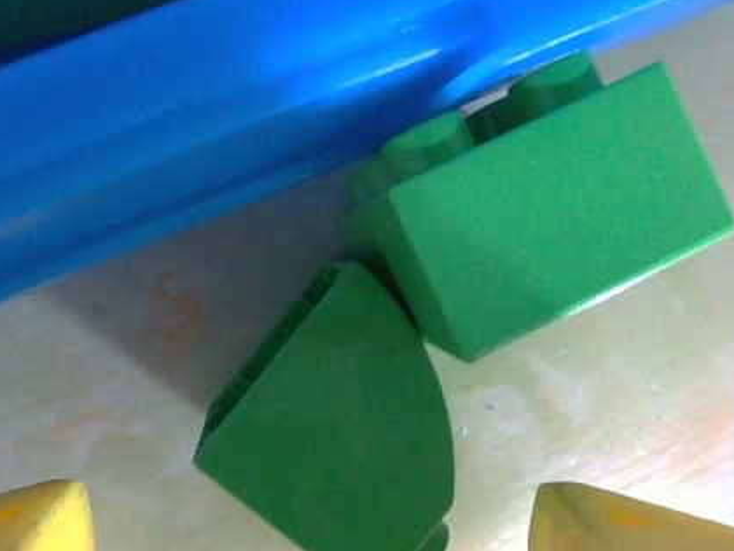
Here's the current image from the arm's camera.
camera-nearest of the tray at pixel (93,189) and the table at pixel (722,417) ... The tray
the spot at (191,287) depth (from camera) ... 11.1 centimeters
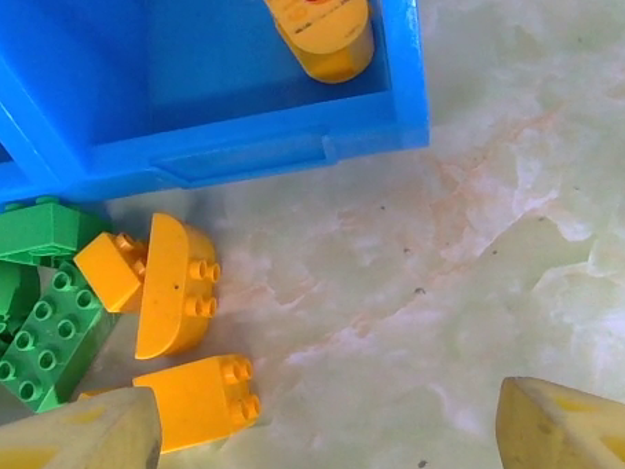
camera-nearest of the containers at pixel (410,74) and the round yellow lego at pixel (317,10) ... The containers
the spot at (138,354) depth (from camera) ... 23.0 centimeters
